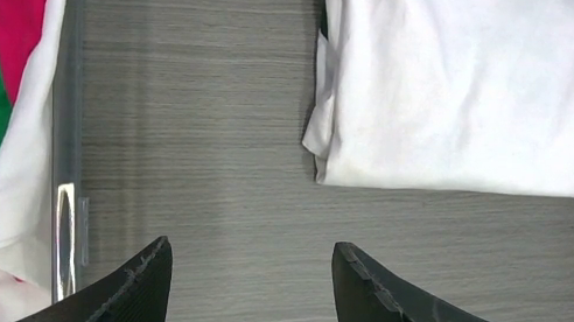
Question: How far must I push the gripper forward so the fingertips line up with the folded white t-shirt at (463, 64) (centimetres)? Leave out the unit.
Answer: 19.7

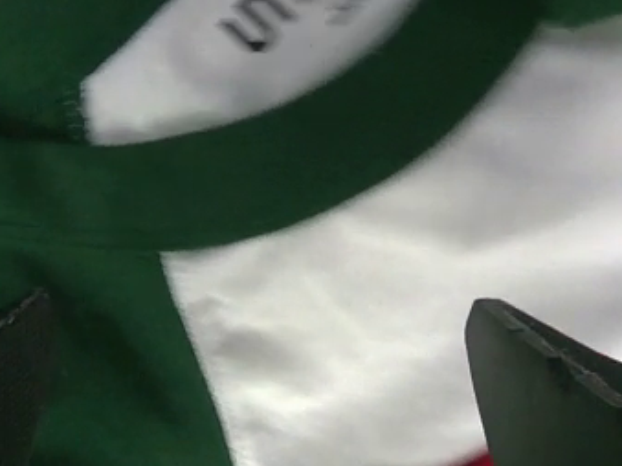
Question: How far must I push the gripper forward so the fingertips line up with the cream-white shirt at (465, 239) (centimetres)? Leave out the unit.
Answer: 2.0

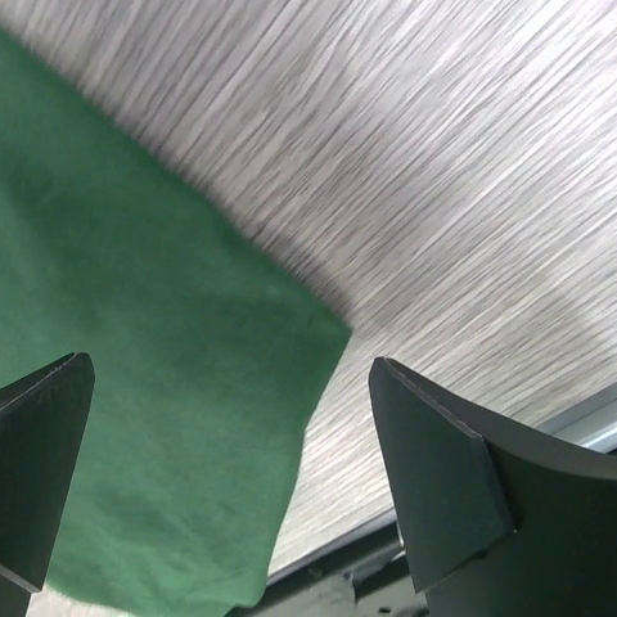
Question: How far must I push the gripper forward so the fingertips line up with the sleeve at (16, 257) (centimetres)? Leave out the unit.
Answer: 3.2

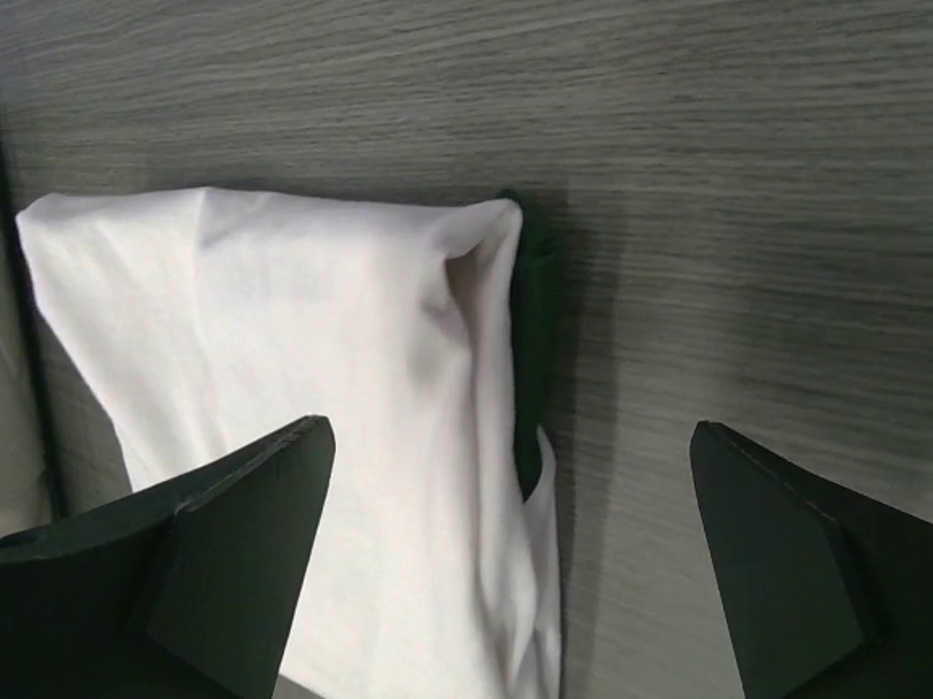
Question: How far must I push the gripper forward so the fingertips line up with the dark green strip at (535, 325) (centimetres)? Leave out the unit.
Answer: 4.2

